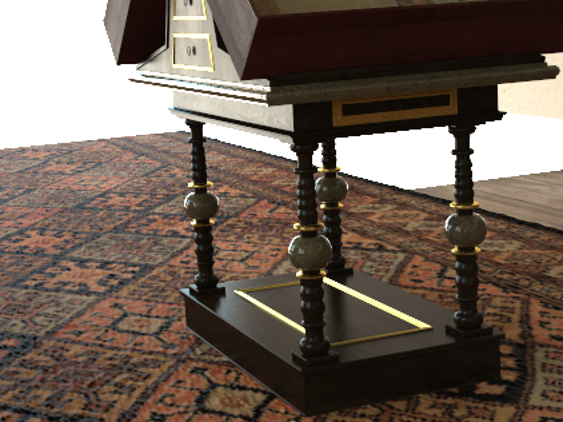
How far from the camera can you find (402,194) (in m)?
8.51

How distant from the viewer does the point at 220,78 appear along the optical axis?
167 inches

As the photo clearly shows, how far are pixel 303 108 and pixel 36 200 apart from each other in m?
5.49

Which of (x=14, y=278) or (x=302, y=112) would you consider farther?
(x=14, y=278)

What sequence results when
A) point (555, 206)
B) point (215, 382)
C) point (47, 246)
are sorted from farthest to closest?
point (555, 206), point (47, 246), point (215, 382)

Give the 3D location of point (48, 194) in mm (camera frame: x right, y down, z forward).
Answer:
(-1860, -134, 9387)

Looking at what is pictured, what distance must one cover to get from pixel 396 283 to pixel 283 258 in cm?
91

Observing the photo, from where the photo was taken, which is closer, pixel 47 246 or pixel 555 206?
pixel 47 246

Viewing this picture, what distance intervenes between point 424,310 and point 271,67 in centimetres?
146

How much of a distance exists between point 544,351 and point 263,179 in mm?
4983

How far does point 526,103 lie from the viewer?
1317cm

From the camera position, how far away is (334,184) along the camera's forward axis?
5.40 m

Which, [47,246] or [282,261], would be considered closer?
[282,261]

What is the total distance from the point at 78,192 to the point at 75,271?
283 cm

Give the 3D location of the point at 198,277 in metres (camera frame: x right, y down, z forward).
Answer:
(-0.37, 0.29, 5.26)

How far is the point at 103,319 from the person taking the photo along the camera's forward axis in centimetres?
559

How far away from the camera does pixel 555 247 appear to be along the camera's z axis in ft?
21.6

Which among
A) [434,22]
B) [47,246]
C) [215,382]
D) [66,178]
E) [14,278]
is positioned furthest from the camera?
[66,178]

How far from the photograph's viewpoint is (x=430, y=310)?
15.8ft

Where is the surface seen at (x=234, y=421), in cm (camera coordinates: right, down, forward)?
(-17, 74, 418)

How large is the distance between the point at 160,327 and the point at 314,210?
5.03ft

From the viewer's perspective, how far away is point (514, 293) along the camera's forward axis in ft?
18.7

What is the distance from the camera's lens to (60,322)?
5.59 metres
